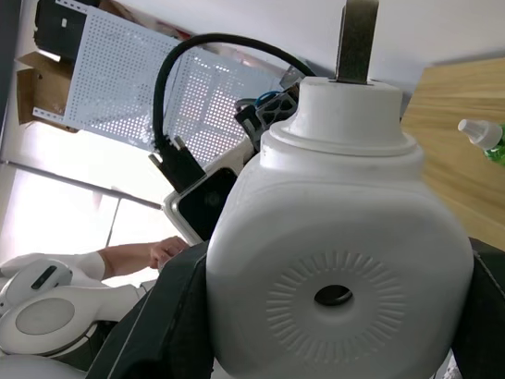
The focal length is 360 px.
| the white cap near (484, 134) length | 4.5 cm |
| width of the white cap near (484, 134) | 2.6 cm |
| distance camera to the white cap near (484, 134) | 37.9 cm |
